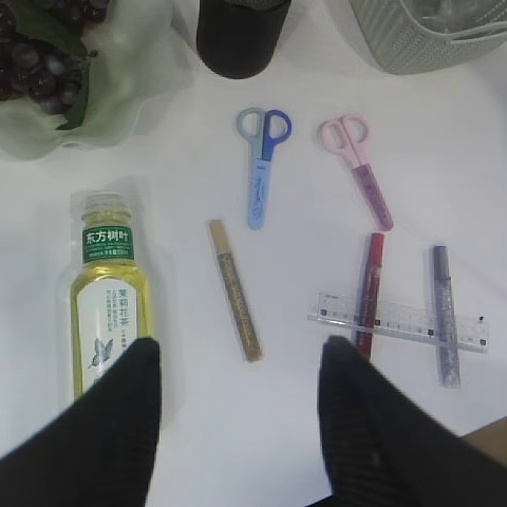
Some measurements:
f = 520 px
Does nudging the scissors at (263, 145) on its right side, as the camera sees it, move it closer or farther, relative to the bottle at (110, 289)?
closer
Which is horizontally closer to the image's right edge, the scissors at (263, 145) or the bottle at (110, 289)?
the scissors
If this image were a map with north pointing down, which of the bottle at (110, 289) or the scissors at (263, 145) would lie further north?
the bottle
